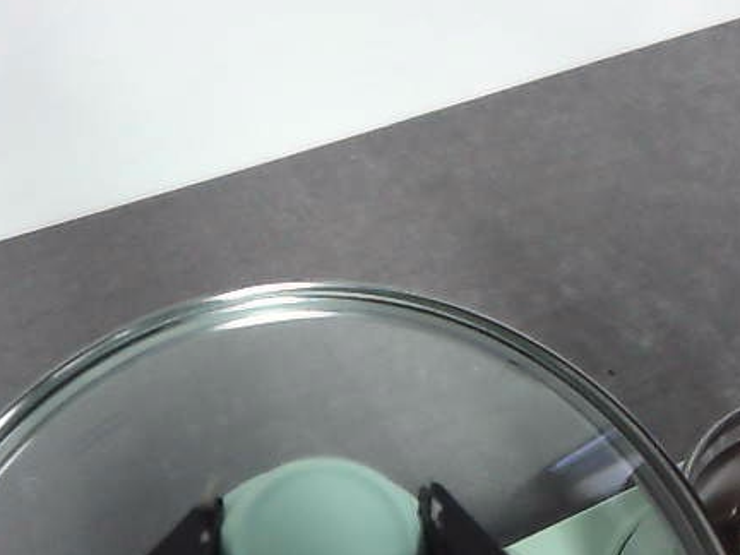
If I'm looking through this camera, how far away is pixel (125,333)? [m] Just the number.
Answer:
0.167
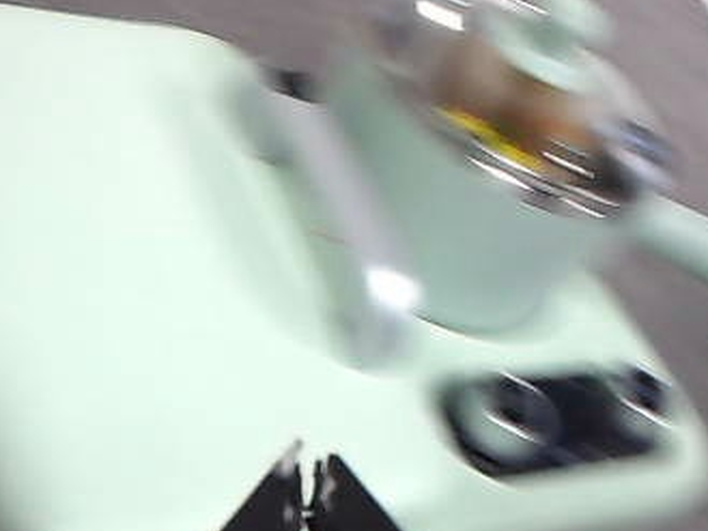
If I'm looking through this camera, how far away is pixel (696,519)? [m] Just the number.
Answer:
0.523
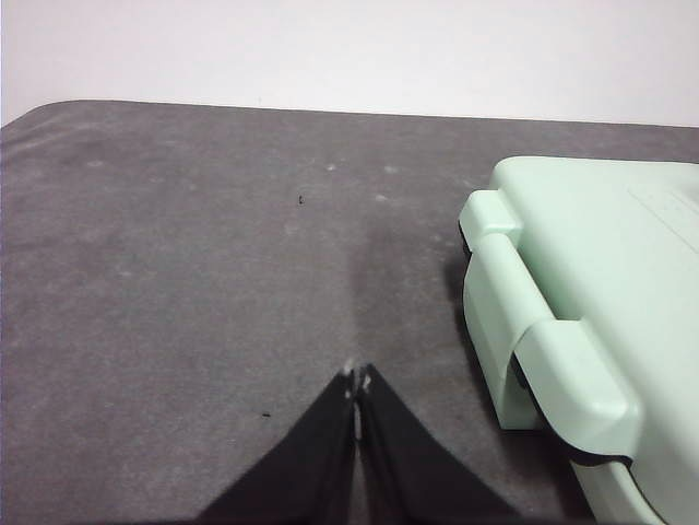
If I'm looking through this camera, how far away is pixel (417,459)? [m] Just the number.
Answer:
0.079
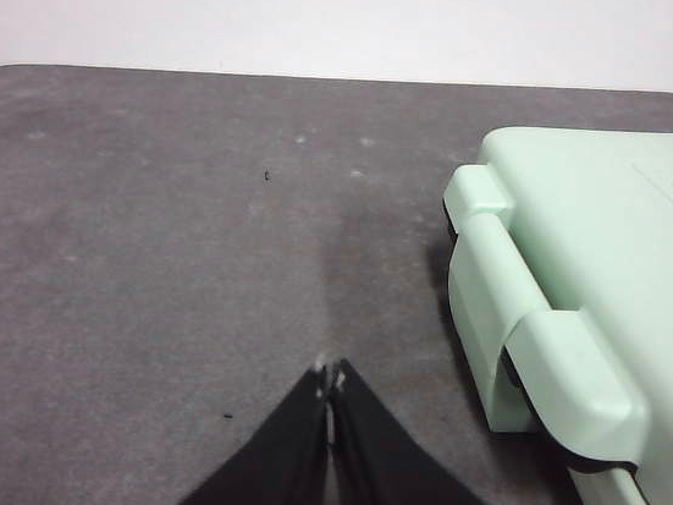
If I'm looking through this camera, how far away is pixel (671,357)? [m] Just the number.
Answer:
0.178
